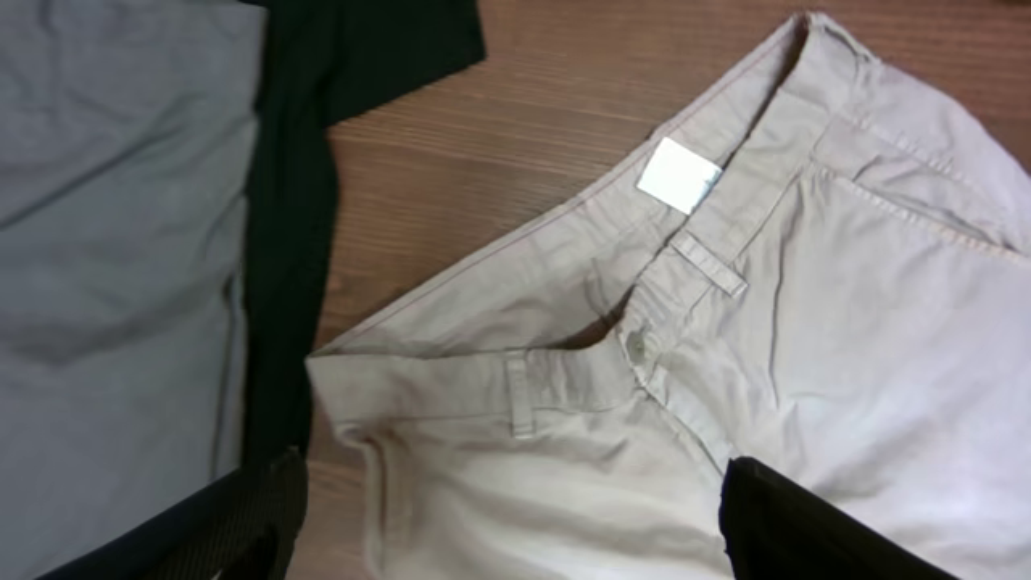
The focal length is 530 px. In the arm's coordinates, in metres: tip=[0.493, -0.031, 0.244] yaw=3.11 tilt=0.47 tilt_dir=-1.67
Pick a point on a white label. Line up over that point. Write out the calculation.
White label: pixel (682, 174)
Going straight down, the gripper lands at: (502, 346)
Offset right in the picture ≈ 0.117 m
Offset up in the picture ≈ 0.115 m
Picture right, in the arm's axes = (cos(yaw), sin(yaw)) = (cos(3.11), sin(3.11)) = (-1.000, 0.032)
Picture up, in the arm's axes = (-sin(yaw), cos(yaw)) = (-0.032, -1.000)
Move = offset right · picture right + offset up · picture up = 0.117 · (-1.000, 0.032) + 0.115 · (-0.032, -1.000) = (-0.121, -0.111) m
Target = tip + move = (0.493, -0.031) + (-0.121, -0.111) = (0.372, -0.142) m
Distance to move = √((-0.121)² + (-0.111)²) = 0.164 m
Lined up to begin with (within 0.02 m)? 0.164 ≥ 0.02, so no
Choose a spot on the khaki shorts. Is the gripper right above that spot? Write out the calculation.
Khaki shorts: pixel (811, 313)
Going straight down, the gripper lands at: (502, 346)
Offset right in the picture ≈ 0.205 m
Offset up in the picture ≈ 0.023 m
Picture right, in the arm's axes = (cos(yaw), sin(yaw)) = (cos(3.11), sin(3.11)) = (-1.000, 0.032)
Picture up, in the arm's axes = (-sin(yaw), cos(yaw)) = (-0.032, -1.000)
Move = offset right · picture right + offset up · picture up = 0.205 · (-1.000, 0.032) + 0.023 · (-0.032, -1.000) = (-0.206, -0.016) m
Target = tip + move = (0.493, -0.031) + (-0.206, -0.016) = (0.287, -0.047) m
Distance to move = √((-0.206)² + (-0.016)²) = 0.207 m
Lined up (within 0.02 m)? 0.207 ≥ 0.02, so no
